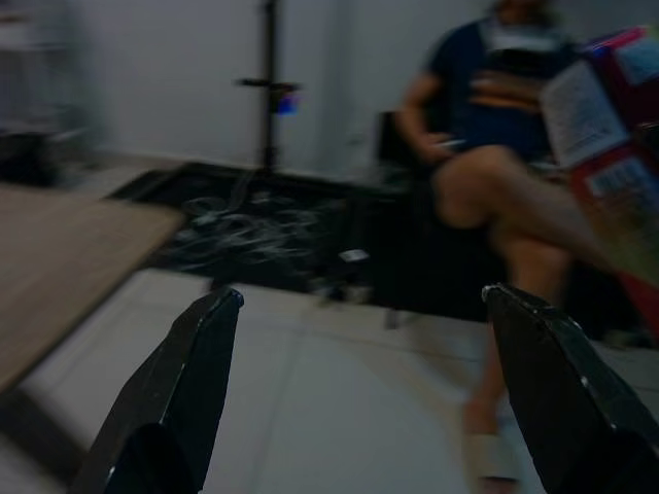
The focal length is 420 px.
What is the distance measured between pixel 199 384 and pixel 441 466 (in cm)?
97.4

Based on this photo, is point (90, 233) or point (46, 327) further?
point (90, 233)

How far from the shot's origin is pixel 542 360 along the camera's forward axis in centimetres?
8.3

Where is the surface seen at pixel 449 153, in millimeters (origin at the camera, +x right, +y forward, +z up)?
(292, 1071, 235)

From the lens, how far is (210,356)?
3.33 inches

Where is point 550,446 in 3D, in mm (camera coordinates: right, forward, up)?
(40, 78, -38)

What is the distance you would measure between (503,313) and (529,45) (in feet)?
3.772

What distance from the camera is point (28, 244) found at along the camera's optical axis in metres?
0.315

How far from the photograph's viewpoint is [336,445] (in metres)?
0.924

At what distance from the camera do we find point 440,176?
0.974m

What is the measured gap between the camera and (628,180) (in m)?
0.146

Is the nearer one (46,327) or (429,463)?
(46,327)

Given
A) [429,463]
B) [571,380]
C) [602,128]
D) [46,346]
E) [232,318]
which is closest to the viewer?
[571,380]

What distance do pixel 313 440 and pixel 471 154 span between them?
703mm

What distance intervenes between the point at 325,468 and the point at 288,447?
94mm

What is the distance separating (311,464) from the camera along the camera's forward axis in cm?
88.0

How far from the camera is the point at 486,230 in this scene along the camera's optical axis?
100.9 cm

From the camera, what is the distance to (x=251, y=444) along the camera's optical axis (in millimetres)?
908

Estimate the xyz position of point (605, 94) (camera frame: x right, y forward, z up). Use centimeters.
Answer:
(9.5, 14.7, 5.3)

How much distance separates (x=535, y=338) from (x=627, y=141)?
100 mm

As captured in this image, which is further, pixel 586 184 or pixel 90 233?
pixel 90 233

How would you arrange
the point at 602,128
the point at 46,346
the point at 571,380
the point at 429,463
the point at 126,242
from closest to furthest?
1. the point at 571,380
2. the point at 602,128
3. the point at 46,346
4. the point at 126,242
5. the point at 429,463
